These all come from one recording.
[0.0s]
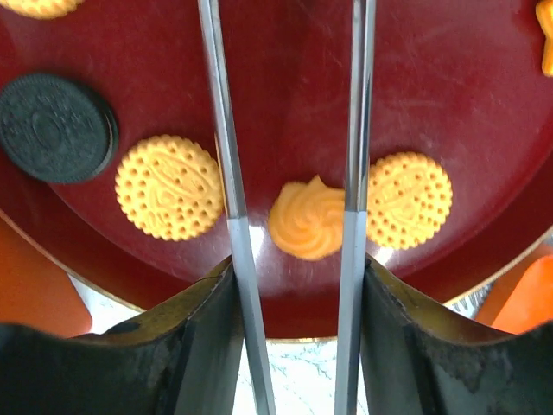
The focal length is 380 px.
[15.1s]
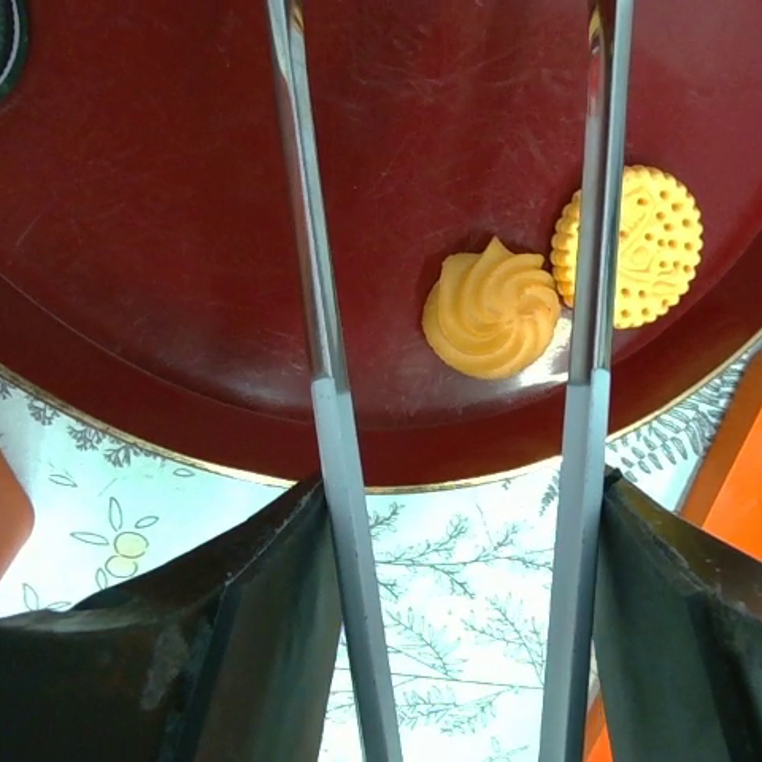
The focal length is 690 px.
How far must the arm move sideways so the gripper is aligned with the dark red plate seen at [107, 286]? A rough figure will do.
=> I'd say 9 cm to the left.
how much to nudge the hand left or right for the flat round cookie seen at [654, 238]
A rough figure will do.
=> Roughly 6 cm to the right for the flat round cookie seen at [654, 238].
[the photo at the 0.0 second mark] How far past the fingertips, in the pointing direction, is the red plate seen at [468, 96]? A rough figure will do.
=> It's 7 cm.
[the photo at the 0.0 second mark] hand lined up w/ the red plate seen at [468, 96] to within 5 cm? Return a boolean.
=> false
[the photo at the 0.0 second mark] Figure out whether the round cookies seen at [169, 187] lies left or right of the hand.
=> Left for the round cookies seen at [169, 187].
